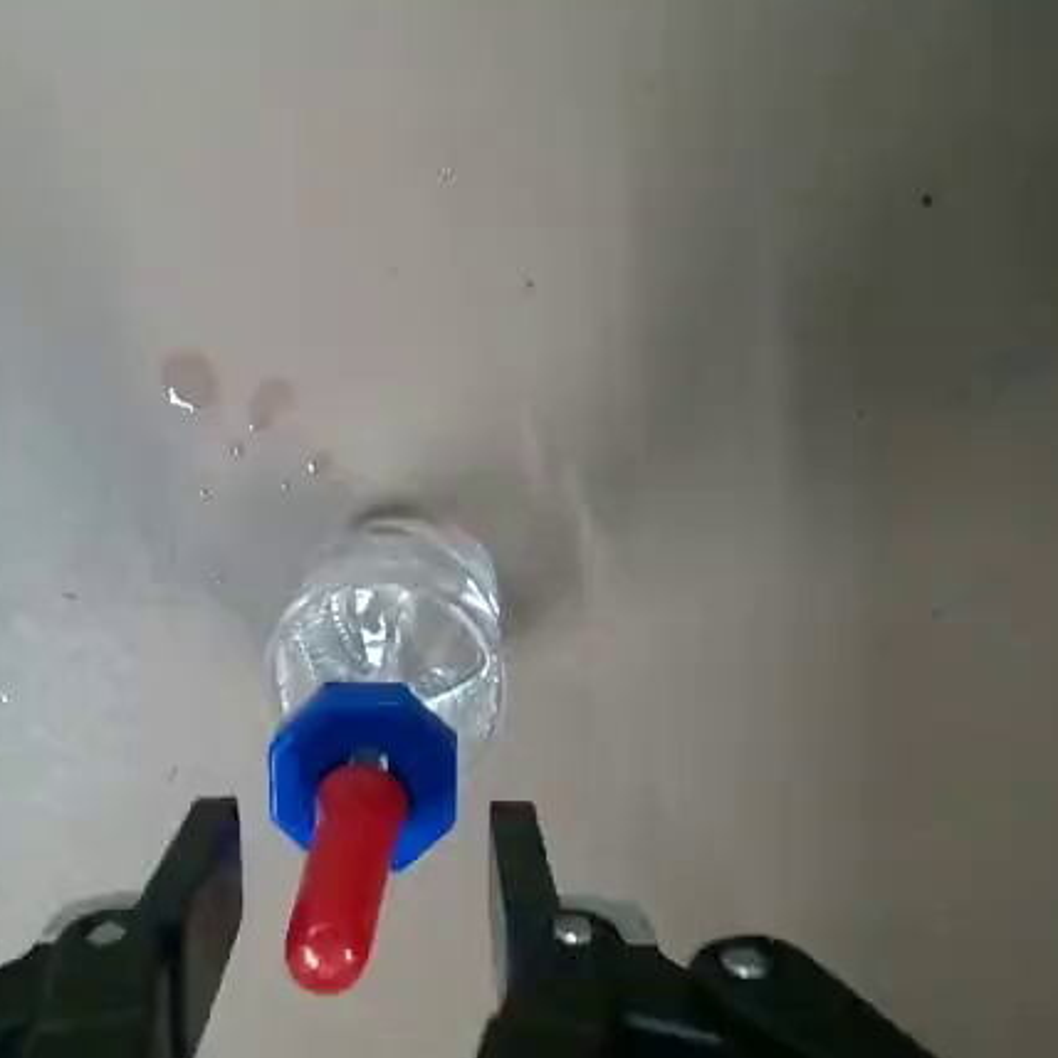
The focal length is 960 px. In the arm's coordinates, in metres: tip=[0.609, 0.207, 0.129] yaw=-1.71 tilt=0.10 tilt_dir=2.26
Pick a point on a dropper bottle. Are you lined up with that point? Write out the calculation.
Dropper bottle: at (381, 681)
Where the gripper would land: (368, 843)
Error right in the image ≈ -0.001 m
Error up in the image ≈ 0.014 m
Image right, in the arm's axes = (cos(yaw), sin(yaw)) = (cos(-1.71), sin(-1.71)) = (-0.139, -0.990)
Image up, in the arm's axes = (-sin(yaw), cos(yaw)) = (0.990, -0.139)
Move = error right · image right + error up · image up = -0.001 · (-0.139, -0.990) + 0.014 · (0.990, -0.139) = (0.014, -0.001) m
New position = tip + move = (0.609, 0.207) + (0.014, -0.001) = (0.623, 0.206) m
Length of the move = √(0.014² + (-0.001)²) = 0.014 m
Lined up (within 0.02 m)? 0.014 < 0.02, so yes
